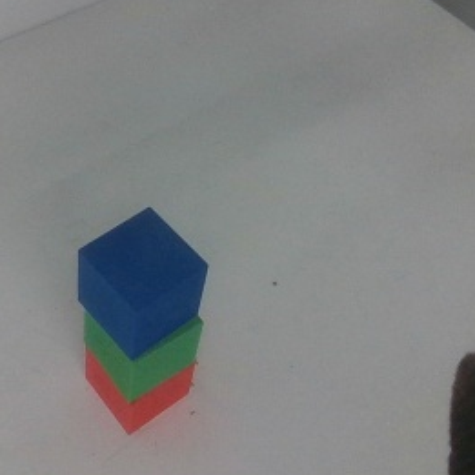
Input: Any idea how wide the small matte blue cube is? Round it.
Output: about 6 cm
Input: How far away does the small matte blue cube sit from the point where this was shot? Round it.
Output: about 42 cm
